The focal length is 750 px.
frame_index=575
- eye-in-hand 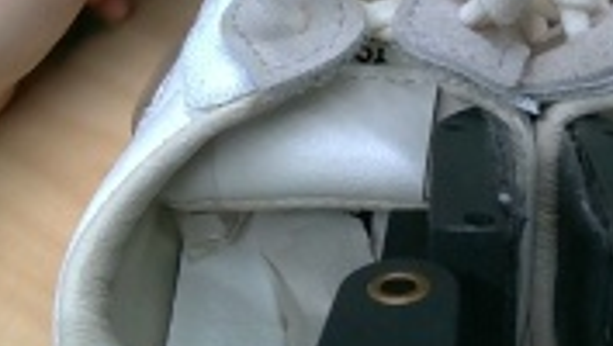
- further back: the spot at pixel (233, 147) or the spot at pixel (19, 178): The spot at pixel (19, 178).
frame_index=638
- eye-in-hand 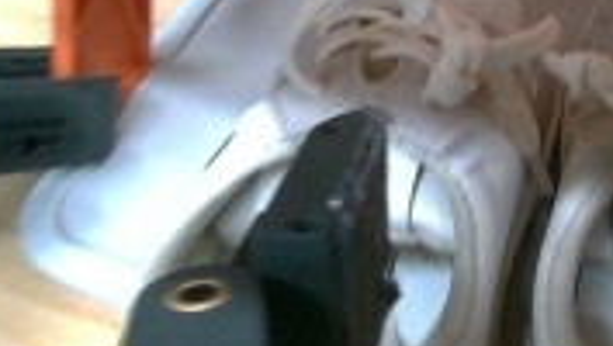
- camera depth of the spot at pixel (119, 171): 226 millimetres.
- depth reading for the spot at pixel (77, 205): 222 millimetres.
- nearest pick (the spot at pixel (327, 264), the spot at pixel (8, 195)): The spot at pixel (327, 264).
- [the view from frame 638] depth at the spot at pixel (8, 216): 236 millimetres.
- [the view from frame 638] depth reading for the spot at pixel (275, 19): 245 millimetres.
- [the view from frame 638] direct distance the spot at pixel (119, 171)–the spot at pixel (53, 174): 18 millimetres.
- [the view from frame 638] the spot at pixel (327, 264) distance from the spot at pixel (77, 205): 158 millimetres.
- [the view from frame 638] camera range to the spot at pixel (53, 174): 229 millimetres.
